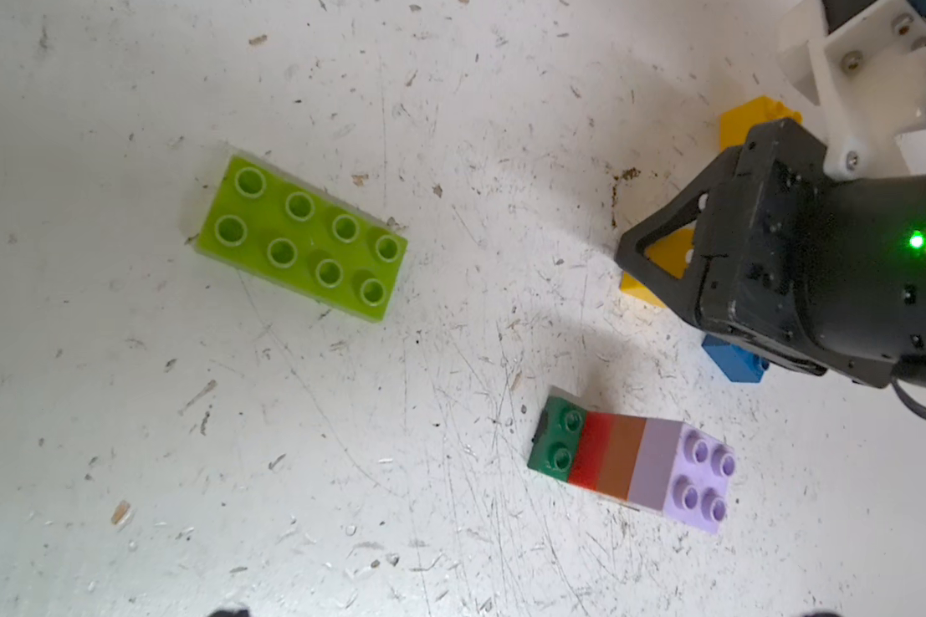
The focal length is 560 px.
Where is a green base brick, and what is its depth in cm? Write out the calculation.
Pixel: (291, 237)
Edges: (286, 287), (324, 197)
Size in pixels = √((324 - 286)² + (287 - 197)²) = 98 px
Actual size ≈ 3.2 cm
Distance from the camera = focal length · actual size / size in pixels = 560 · 3.2 / 98 = 18.3 cm
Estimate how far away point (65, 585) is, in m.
0.161
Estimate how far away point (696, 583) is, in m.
0.297
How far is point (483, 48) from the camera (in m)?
0.244
